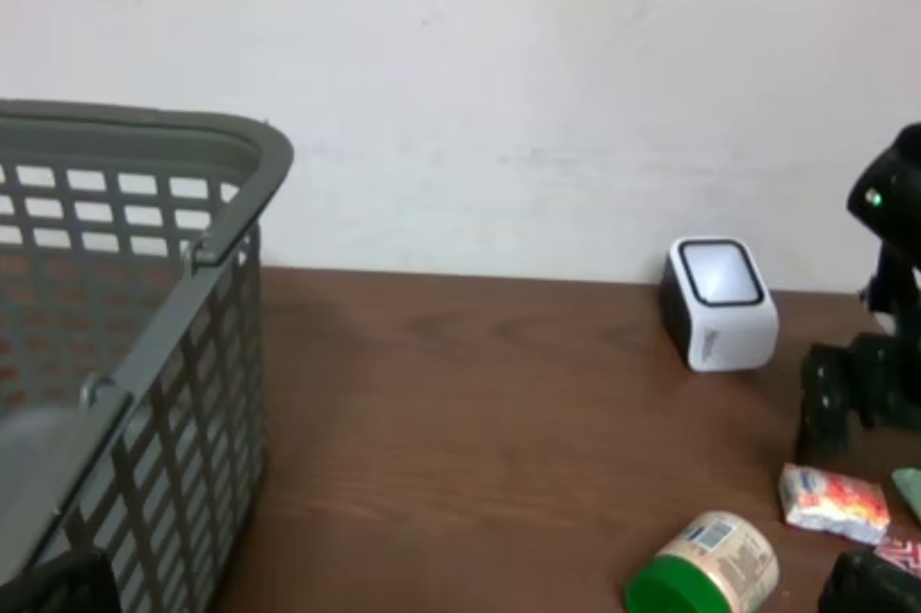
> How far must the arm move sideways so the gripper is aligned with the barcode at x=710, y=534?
right 16.1 cm
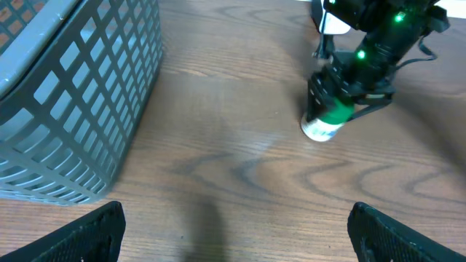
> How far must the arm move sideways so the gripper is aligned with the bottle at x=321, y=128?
right 14.9 cm
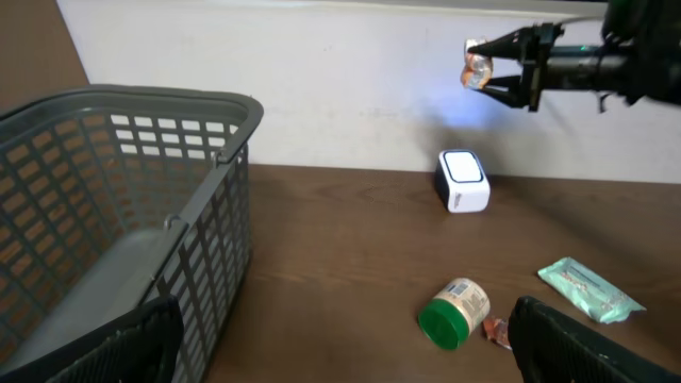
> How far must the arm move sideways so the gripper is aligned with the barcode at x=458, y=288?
right 16.3 cm
